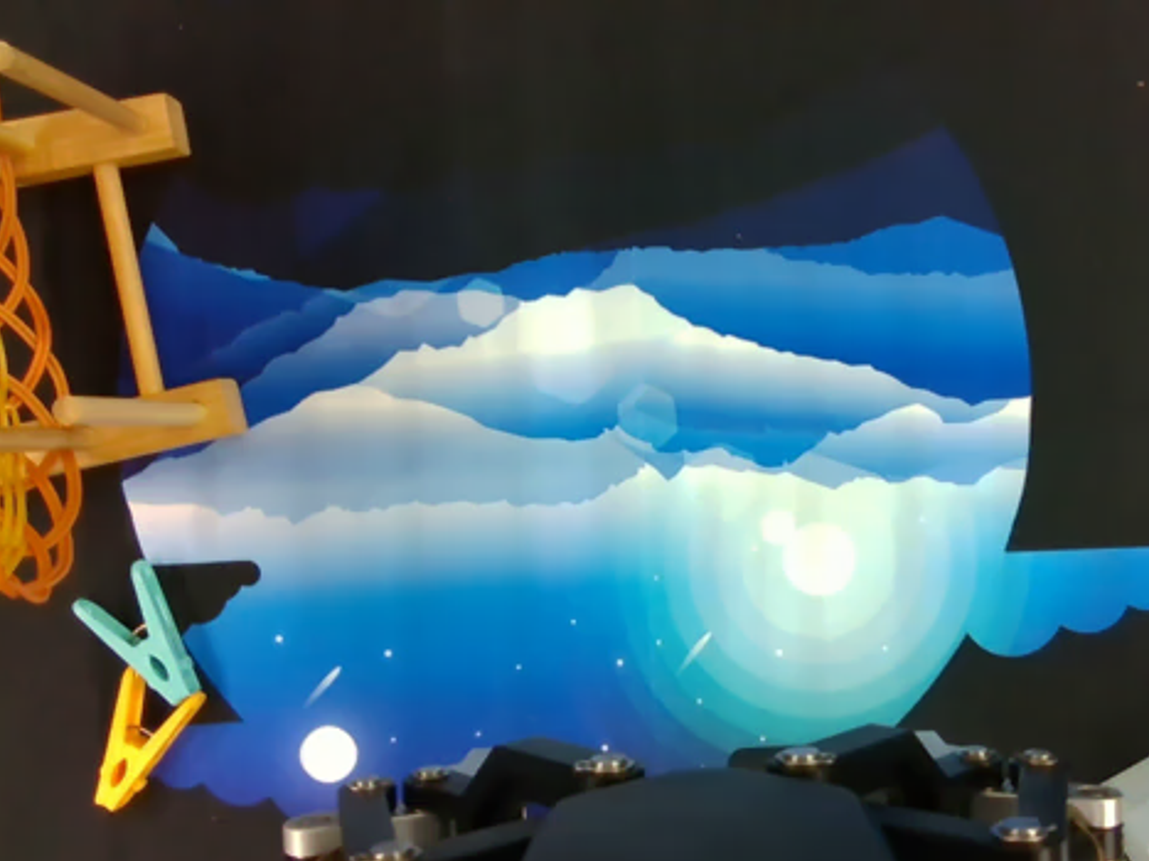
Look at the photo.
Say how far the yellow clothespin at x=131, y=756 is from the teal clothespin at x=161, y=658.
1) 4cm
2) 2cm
1
